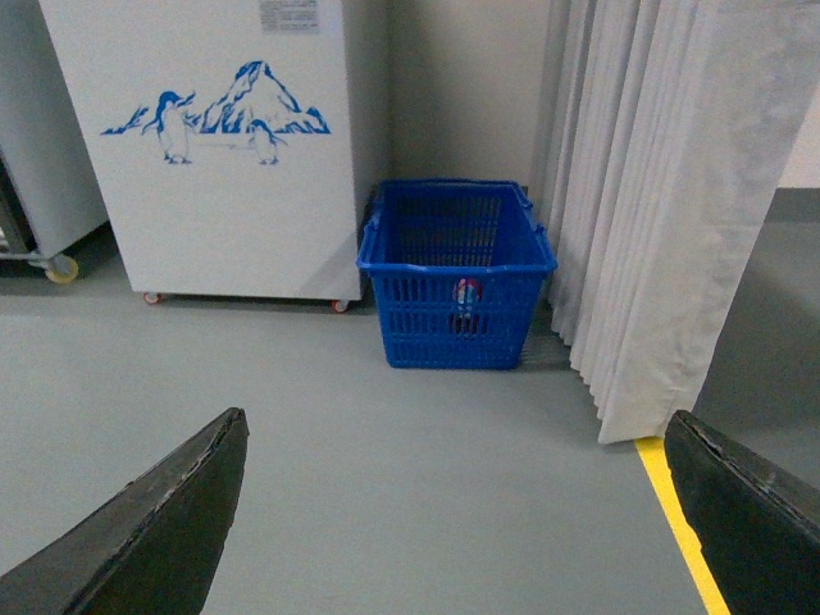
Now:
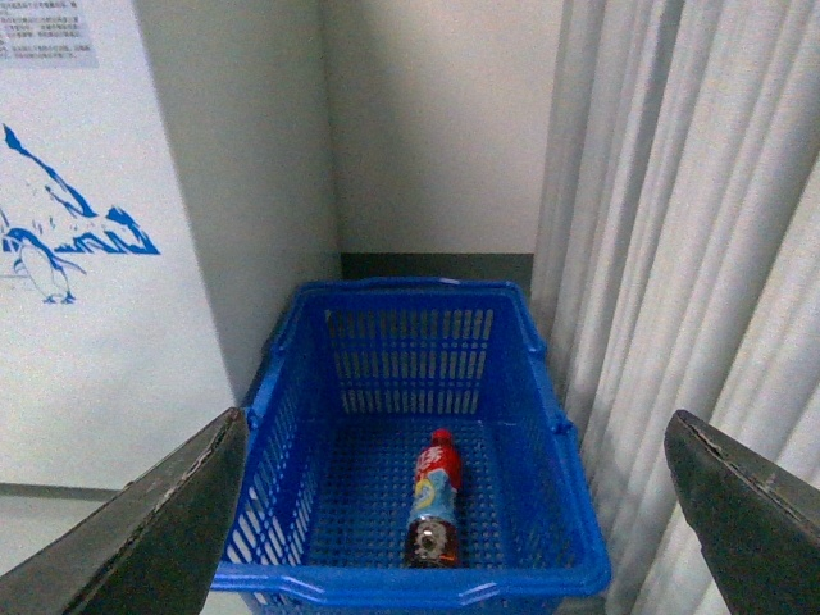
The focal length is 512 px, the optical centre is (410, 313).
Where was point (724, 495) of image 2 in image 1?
on the gripper
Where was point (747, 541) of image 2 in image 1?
on the gripper
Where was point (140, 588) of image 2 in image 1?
on the gripper
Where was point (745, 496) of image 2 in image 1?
on the gripper
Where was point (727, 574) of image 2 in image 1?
on the gripper
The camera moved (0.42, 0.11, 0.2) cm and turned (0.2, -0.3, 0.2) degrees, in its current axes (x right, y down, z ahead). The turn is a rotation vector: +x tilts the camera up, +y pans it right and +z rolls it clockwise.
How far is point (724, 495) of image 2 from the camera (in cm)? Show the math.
In image 1: it moves with the camera, so can't triangulate
Estimated depth ~ 8.2 cm
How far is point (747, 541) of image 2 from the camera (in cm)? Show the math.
In image 1: it moves with the camera, so can't triangulate
Estimated depth ~ 7.8 cm
